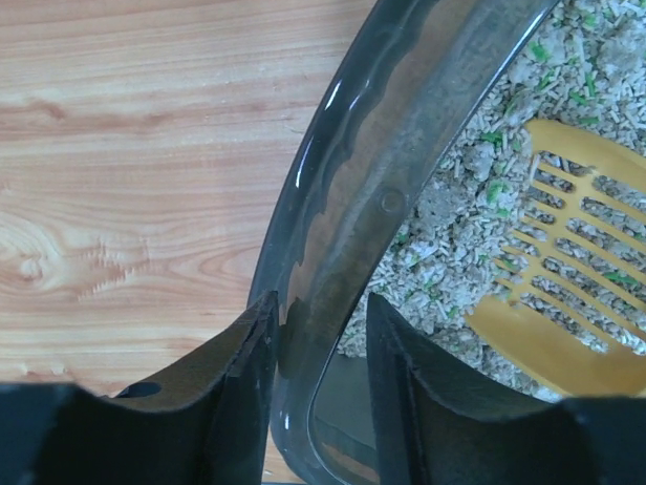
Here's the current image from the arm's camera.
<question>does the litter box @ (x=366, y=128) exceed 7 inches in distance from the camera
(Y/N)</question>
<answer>N</answer>
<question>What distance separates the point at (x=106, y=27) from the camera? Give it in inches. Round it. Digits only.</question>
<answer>9</answer>
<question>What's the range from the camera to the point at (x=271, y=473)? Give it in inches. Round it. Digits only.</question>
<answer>12</answer>
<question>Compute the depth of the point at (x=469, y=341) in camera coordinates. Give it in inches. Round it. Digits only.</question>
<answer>9</answer>
